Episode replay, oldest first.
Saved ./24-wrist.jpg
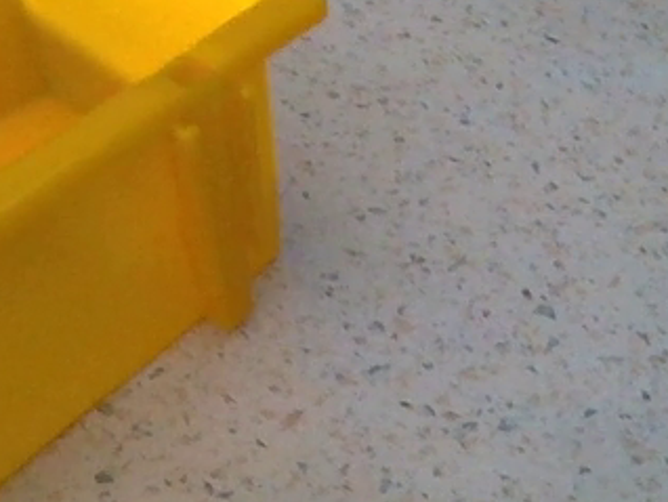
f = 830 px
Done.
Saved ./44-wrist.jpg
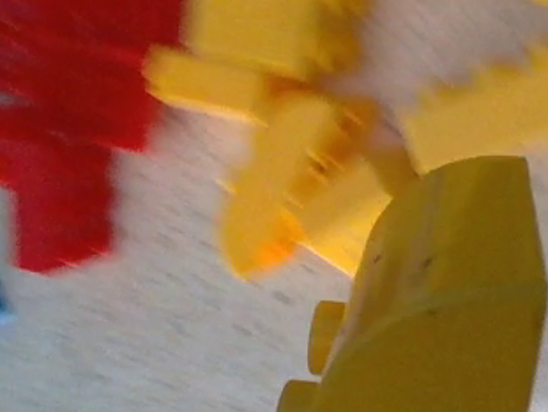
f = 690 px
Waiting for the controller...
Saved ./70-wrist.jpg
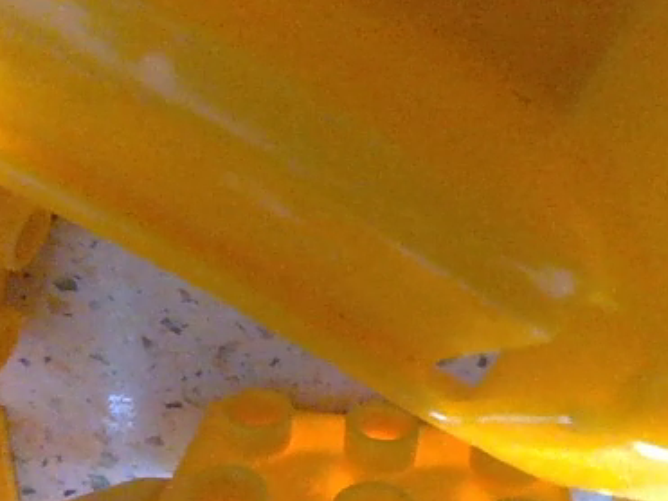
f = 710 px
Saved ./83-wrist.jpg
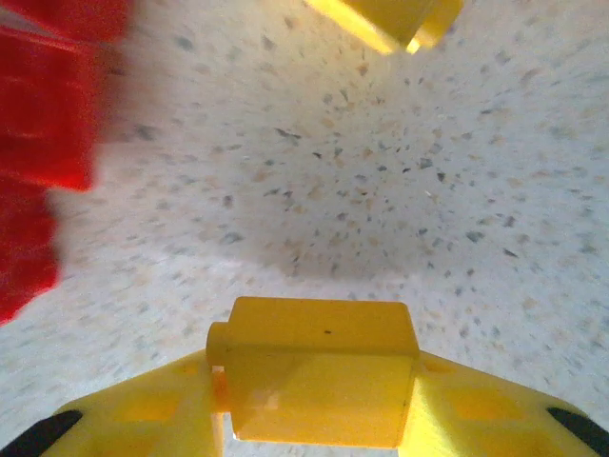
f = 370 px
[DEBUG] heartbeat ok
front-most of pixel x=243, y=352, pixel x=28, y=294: Pixel x=243, y=352
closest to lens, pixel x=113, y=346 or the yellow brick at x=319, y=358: The yellow brick at x=319, y=358
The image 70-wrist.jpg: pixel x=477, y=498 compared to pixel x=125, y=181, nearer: Pixel x=125, y=181
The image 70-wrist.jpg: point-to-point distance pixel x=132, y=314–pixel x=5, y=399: 2.4 centimeters
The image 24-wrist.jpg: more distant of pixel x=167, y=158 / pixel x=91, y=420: Pixel x=91, y=420
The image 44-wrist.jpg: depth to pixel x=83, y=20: 24.1 centimeters
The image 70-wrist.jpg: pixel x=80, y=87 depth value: 4.8 centimeters
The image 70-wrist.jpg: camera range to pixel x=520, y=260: 5.1 centimeters
